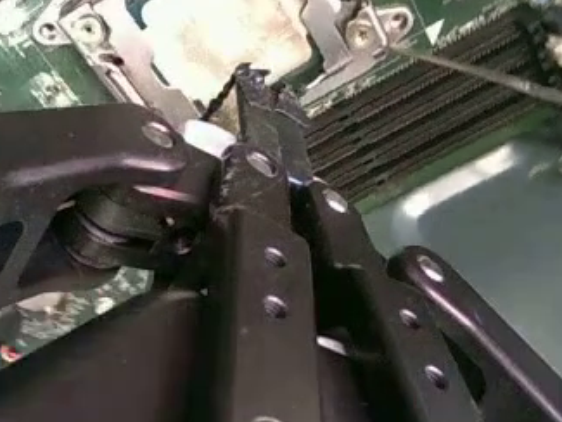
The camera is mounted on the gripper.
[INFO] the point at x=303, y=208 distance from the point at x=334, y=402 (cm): 4.6
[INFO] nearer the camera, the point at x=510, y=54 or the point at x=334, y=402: point at x=334, y=402
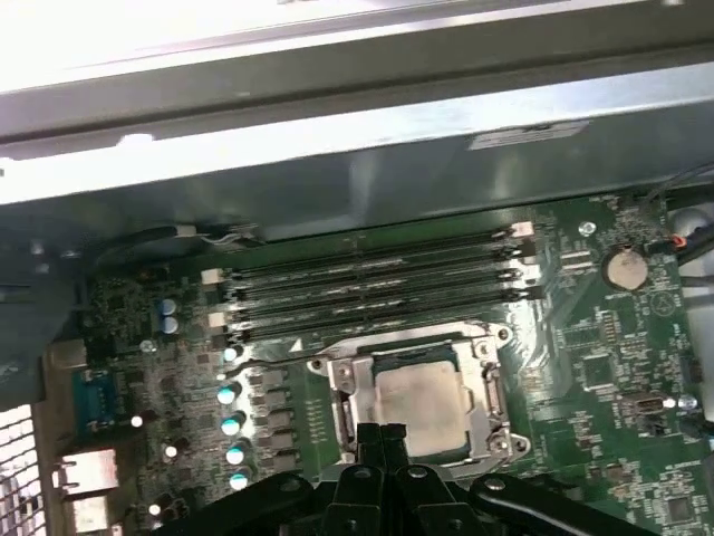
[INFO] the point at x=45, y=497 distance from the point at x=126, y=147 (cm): 18.0
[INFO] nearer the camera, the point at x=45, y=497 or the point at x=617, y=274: point at x=45, y=497
